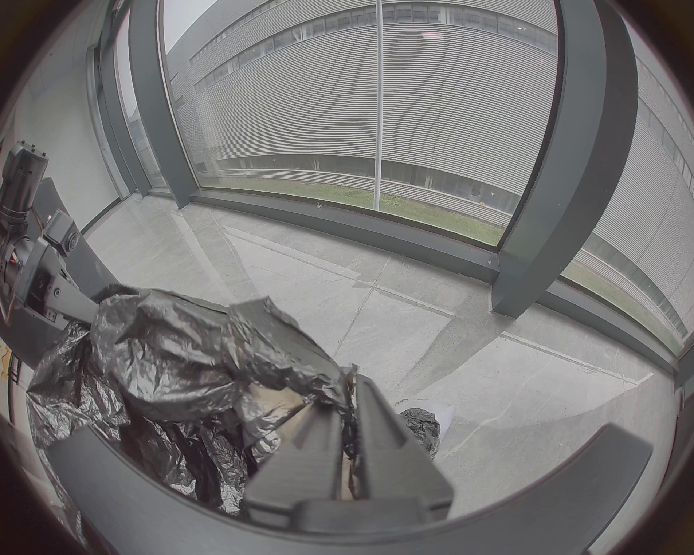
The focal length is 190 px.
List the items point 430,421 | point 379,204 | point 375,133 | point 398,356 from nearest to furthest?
point 430,421
point 398,356
point 375,133
point 379,204

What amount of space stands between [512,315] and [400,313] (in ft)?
0.814

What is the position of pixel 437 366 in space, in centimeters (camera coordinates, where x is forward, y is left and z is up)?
(28.2, -15.3, -15.0)

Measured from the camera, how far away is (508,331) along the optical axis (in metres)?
0.306

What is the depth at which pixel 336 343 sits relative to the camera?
0.323 m

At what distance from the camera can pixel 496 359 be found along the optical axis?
0.275 m

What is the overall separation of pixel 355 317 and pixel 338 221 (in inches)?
10.71

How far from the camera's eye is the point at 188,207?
818 mm

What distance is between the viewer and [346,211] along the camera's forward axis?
0.533m

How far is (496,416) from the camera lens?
21.0cm

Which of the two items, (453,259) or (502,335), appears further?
(453,259)

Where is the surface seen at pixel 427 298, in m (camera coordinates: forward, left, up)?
(0.375, -0.169, -0.044)

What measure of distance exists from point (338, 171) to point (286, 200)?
0.744 ft

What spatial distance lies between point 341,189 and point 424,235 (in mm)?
271

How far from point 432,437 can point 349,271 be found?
0.349m

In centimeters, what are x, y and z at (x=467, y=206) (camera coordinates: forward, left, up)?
(38.7, -28.8, 16.9)

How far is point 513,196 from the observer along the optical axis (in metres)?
0.313

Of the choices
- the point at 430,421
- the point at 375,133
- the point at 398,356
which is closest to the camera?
the point at 430,421

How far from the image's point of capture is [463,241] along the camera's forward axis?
1.391 ft

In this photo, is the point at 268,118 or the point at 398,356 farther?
the point at 268,118

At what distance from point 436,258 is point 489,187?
20.7 cm

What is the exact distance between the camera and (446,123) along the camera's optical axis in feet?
0.970

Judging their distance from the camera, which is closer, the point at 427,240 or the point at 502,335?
the point at 502,335
